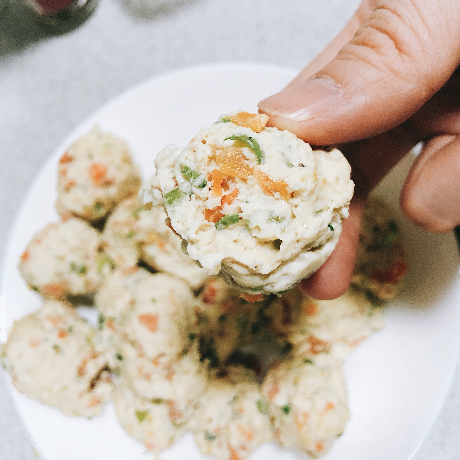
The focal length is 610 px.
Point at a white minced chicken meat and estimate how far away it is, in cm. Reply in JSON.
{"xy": [254, 202], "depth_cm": 10.9}
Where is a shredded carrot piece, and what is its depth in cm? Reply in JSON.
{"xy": [249, 120], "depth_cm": 11.4}
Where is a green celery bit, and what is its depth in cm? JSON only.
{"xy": [249, 145], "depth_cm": 11.0}
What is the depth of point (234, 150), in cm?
11.0
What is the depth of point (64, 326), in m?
0.164
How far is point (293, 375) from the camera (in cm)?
15.9
